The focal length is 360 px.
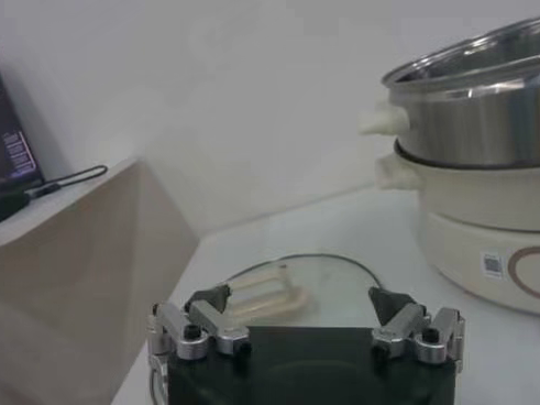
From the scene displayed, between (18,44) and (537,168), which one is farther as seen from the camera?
(18,44)

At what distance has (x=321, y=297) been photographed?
1.438 feet

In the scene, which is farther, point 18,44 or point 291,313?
point 18,44

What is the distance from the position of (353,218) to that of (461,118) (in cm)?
32.9

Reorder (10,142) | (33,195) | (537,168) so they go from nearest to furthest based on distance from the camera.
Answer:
(537,168) < (33,195) < (10,142)

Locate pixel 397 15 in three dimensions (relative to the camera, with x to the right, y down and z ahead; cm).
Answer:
(20.9, -30.5, 58.0)

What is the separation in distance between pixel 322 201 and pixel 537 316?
424mm

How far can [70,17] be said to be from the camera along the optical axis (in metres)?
0.641

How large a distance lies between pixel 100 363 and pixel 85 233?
0.383 metres

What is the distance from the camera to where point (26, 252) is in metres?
0.841

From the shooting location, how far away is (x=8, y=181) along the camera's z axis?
2.333ft

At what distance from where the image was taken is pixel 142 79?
26.28 inches

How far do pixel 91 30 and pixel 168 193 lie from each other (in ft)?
1.045

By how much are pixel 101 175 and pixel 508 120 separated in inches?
21.62

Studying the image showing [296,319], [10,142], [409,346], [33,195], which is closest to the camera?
[409,346]

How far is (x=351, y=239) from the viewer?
0.539 meters

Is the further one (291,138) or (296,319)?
(291,138)

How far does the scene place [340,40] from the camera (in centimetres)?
60.4

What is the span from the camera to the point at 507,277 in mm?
298

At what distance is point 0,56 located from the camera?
68.1 cm

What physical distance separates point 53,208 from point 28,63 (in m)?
0.364

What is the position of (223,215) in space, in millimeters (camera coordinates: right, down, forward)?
(-94, 26, 754)

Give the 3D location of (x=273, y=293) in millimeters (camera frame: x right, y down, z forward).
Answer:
(4, 102, 409)
